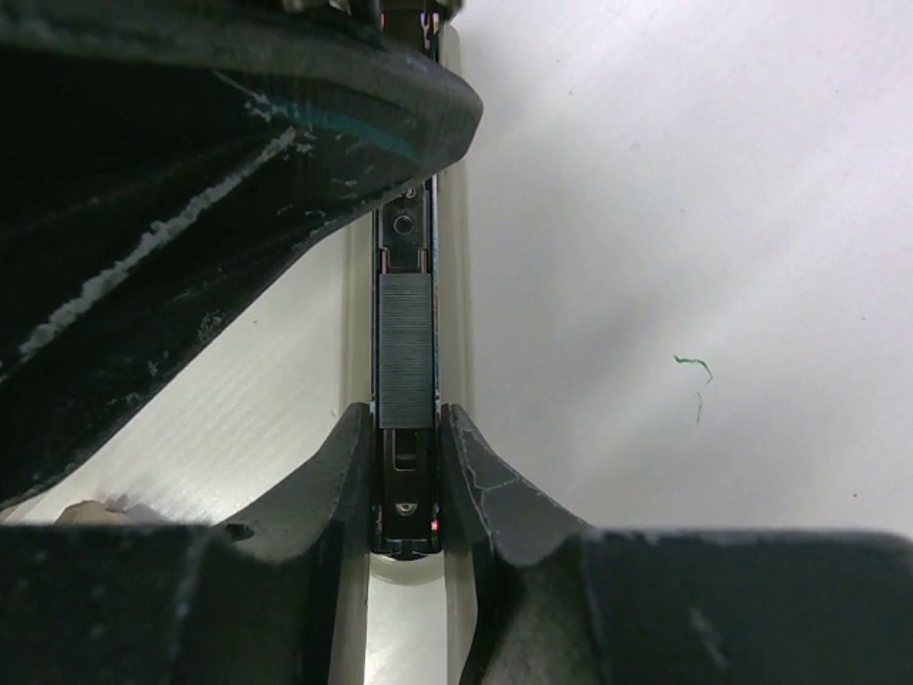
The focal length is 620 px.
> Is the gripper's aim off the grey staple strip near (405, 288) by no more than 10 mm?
no
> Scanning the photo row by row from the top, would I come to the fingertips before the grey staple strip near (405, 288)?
No.
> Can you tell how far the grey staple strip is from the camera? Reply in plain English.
Somewhere near 135 mm.
